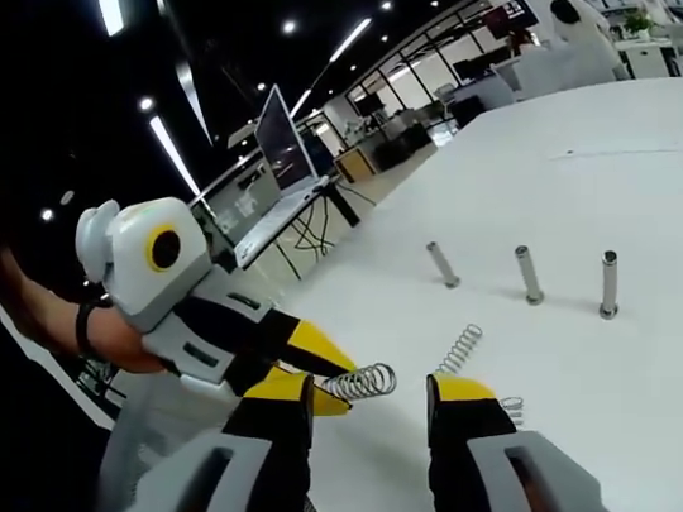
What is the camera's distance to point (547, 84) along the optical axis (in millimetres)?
669

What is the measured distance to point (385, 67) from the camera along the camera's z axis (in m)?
4.77

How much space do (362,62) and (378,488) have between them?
256.04 inches

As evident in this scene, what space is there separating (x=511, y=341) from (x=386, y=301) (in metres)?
0.18

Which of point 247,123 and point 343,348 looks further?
point 247,123

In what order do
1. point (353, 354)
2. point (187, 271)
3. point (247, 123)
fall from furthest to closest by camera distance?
point (247, 123) → point (353, 354) → point (187, 271)

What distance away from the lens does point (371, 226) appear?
612mm

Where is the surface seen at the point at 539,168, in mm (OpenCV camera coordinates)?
(322, -148, 337)

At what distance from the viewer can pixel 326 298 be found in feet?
1.52

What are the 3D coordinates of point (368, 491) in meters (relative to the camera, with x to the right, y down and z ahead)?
(0.016, 0.182, 0.147)

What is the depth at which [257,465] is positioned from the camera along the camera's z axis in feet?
0.17

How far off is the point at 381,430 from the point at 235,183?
5.79m

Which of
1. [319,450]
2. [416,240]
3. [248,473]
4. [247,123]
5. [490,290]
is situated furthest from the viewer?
[247,123]

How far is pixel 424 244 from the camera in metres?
0.40

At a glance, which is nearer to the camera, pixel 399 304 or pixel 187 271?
pixel 187 271

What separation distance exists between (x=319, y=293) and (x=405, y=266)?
0.616 feet

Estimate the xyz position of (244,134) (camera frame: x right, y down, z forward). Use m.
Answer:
(-2.106, -2.576, 5.056)

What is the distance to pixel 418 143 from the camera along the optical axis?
4.53 metres

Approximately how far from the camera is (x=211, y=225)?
17.056 ft

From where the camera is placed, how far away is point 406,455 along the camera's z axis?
0.16 metres

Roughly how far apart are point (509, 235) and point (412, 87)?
232.15 inches

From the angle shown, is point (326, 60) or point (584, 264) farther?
point (326, 60)

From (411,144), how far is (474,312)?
493.6cm
